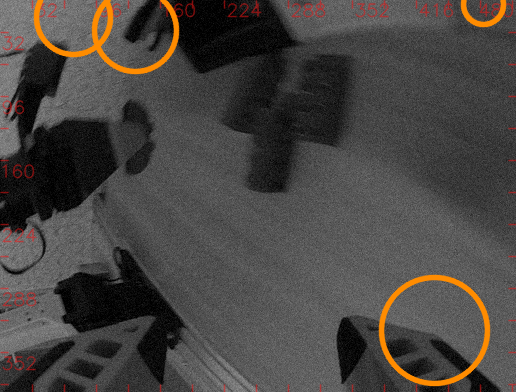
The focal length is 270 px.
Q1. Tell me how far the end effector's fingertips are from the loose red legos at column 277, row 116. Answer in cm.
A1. 15 cm

